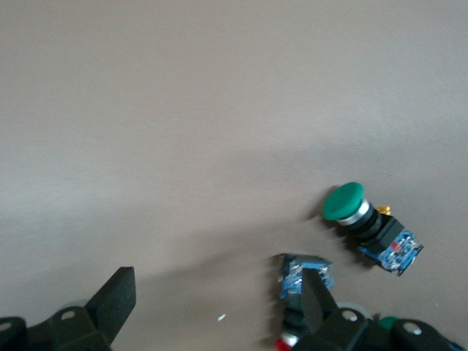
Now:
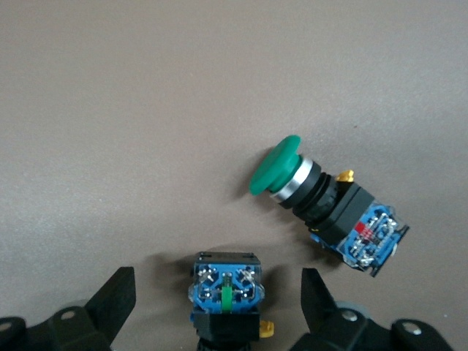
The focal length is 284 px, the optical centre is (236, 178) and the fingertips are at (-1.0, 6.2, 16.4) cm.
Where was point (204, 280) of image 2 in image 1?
[297, 272]
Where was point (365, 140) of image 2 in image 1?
[395, 185]
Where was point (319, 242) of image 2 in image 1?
[364, 252]
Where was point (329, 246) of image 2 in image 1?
[371, 255]
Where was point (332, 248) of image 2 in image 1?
[373, 257]
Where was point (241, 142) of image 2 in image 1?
[313, 182]
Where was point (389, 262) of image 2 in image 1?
[409, 268]
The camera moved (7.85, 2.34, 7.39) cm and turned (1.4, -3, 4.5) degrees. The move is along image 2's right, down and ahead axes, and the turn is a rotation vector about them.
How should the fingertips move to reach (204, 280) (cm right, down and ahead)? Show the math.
Match in image 1: (297, 272)
Lens distortion: small
Corrected for the turn = (297, 272) rotated by (-1.4, 3, -4.5) degrees = (321, 275)
Parallax in x = 321 - 204 = 117 px
Pixels from centre = 321 - 236 = 85 px
Depth = (focal length * move right - pixels from centre * move ahead) / parallax = (284 * 7.85 - 85 * 7.39) / 117 = (2229.4 - 628.15) / 117 = 1601.25 / 117 = 13.7 cm
Right of the camera = (x - centre x) * depth / focal length = (204 - 236) * 13.7 / 284 = -1.5 cm
Down from the camera = (y - centre y) * depth / focal length = (280 - 178) * 13.7 / 284 = 4.9 cm
From the fingertips = (right, down, depth) - fingertips = (-1.5, 4.9, 13.7) - (-1.0, 6.2, 16.4) = (-0.5, -1.3, -2.7) cm
Between the fingers? maybe
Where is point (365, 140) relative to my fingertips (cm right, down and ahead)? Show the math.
Match in image 1: (395, 185)
Lens distortion: small
Corrected for the turn = (395, 185) rotated by (-1.4, 3, -4.5) degrees = (416, 179)
Parallax in x = 416 - 365 = 51 px
Pixels from centre = 416 - 236 = 180 px
Depth = (focal length * move right - pixels from centre * move ahead) / parallax = (284 * 7.85 - 180 * 7.39) / 51 = (2229.4 - 1330.2) / 51 = 899.2 / 51 = 17.6 cm
Right of the camera = (x - centre x) * depth / focal length = (365 - 236) * 17.6 / 284 = 8.0 cm
Down from the camera = (y - centre y) * depth / focal length = (140 - 178) * 17.6 / 284 = -2.4 cm
From the fingertips = (right, down, depth) - fingertips = (8.0, -2.4, 17.6) - (-1.0, 6.2, 16.4) = (9.0, -8.6, 1.2) cm
Between the fingers? no
